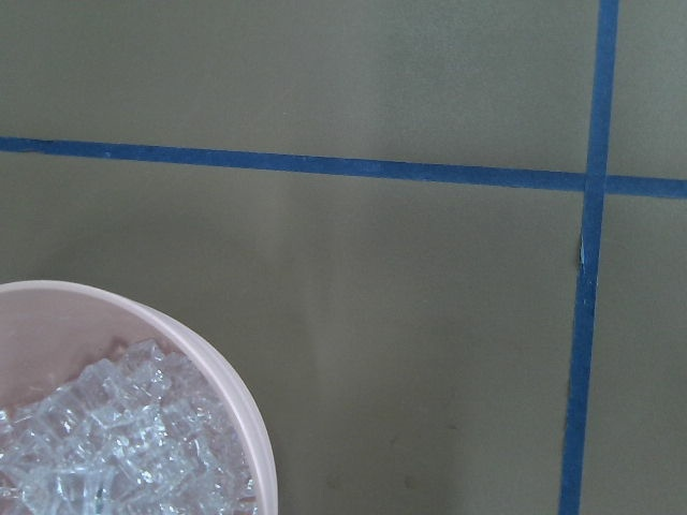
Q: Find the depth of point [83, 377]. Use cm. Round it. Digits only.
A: 26
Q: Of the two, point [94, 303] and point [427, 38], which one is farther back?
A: point [427, 38]
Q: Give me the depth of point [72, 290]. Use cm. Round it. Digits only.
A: 21
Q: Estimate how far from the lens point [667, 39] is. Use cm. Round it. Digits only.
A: 27
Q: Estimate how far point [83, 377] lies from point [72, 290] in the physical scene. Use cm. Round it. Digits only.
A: 7
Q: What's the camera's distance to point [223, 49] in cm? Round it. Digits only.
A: 31
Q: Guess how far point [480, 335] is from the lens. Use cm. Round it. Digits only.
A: 27
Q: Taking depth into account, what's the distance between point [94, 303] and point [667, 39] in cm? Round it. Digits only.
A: 32
